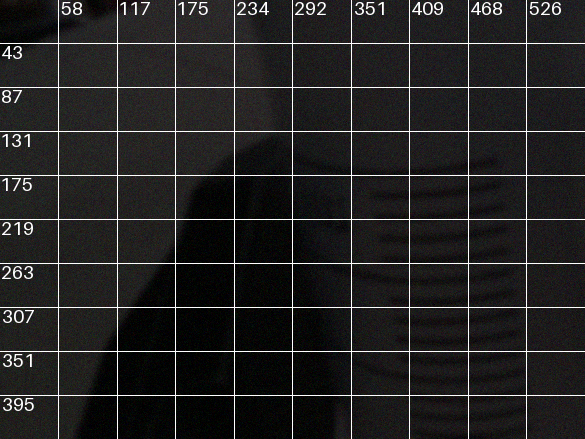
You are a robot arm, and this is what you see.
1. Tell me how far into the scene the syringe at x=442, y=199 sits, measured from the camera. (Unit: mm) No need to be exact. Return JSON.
{"result_mm": 77}
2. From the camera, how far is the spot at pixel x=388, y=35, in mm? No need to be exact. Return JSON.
{"result_mm": 72}
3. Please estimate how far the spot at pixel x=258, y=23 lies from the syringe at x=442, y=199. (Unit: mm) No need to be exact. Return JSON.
{"result_mm": 23}
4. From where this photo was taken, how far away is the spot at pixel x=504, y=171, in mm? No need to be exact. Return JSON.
{"result_mm": 75}
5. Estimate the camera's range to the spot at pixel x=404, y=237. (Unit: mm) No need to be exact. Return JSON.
{"result_mm": 80}
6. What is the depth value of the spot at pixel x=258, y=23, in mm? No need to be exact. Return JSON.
{"result_mm": 82}
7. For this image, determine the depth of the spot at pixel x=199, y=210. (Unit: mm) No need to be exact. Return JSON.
{"result_mm": 84}
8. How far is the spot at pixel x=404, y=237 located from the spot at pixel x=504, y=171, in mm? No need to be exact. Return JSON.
{"result_mm": 11}
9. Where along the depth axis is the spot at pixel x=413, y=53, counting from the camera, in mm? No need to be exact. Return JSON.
{"result_mm": 72}
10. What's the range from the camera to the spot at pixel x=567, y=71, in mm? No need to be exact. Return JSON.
{"result_mm": 73}
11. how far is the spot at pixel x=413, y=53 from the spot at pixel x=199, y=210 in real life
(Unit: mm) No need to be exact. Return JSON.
{"result_mm": 25}
